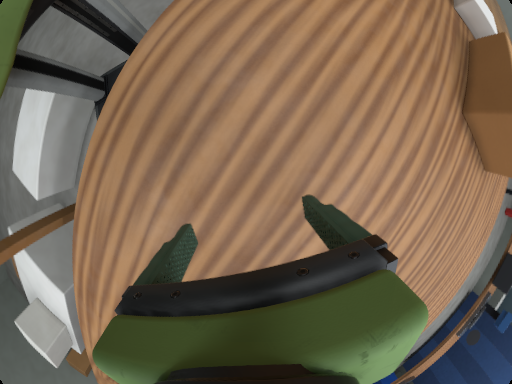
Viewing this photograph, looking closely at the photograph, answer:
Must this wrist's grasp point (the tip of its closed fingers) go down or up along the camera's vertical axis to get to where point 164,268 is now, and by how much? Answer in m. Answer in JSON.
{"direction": "down", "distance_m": 0.022}

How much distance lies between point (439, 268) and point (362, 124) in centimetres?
55.5

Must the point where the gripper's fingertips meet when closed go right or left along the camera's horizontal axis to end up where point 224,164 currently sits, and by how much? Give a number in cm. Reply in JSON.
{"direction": "left", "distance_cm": 3.8}

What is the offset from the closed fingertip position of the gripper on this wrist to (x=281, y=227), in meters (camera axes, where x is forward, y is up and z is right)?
(0.117, -0.028, 0.049)

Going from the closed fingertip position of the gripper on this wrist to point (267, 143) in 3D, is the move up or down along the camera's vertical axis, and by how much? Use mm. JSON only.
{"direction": "up", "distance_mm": 98}

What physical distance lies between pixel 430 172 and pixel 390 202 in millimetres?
139

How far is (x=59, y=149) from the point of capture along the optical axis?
0.722m

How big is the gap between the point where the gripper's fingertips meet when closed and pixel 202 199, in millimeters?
126

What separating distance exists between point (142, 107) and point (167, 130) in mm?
62

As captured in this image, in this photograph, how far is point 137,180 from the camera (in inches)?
10.66

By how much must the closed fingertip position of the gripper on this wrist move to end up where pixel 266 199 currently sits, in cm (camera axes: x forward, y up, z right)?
(10.5, 1.7, 2.4)

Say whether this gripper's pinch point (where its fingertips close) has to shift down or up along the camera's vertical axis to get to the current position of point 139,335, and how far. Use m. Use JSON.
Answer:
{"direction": "down", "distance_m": 0.019}

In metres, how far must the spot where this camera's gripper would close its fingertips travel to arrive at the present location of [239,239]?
0.130

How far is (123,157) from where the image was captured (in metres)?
0.260

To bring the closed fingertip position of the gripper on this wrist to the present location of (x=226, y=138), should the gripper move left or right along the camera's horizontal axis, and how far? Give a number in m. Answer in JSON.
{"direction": "left", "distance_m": 0.034}

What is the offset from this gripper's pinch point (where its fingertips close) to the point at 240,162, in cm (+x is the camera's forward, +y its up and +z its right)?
(9.0, 7.1, -1.5)

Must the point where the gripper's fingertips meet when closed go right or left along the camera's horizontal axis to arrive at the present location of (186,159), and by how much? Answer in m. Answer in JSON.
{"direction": "left", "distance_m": 0.095}

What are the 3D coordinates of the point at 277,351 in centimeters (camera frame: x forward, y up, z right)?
(3.5, -3.8, 0.5)

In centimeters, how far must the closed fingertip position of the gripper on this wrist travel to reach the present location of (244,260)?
15.7

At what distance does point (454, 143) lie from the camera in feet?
0.916
